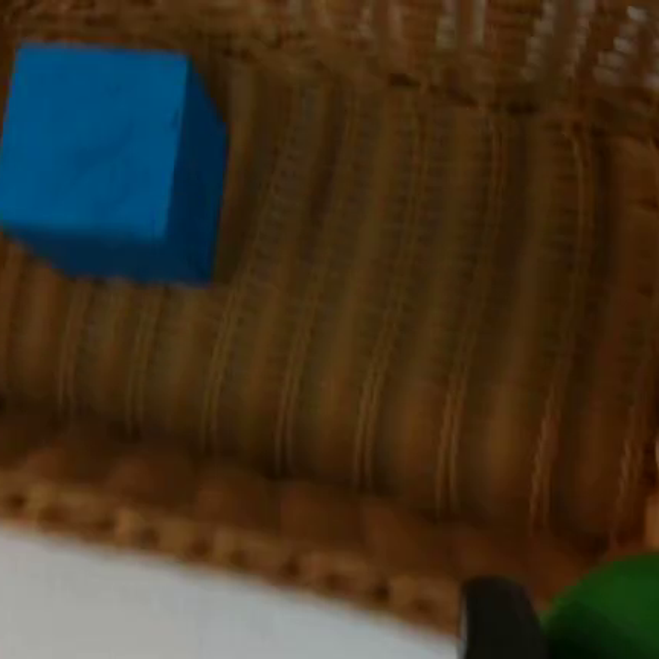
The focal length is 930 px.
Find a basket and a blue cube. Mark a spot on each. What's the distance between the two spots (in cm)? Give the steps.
Basket: at (513, 331), depth ≈ 29.0 cm
Blue cube: at (109, 182), depth ≈ 24.9 cm
Difference across the image ≈ 12.1 cm
Depth difference = 29.0 - 24.9 = 4.1 cm
Straight-line distance = √(difference across the image² + depth difference²) = √(12.1² + 4.1²) = 12.8 cm
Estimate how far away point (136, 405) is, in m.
0.299
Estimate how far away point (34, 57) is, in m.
0.257
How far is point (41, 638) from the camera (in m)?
0.302
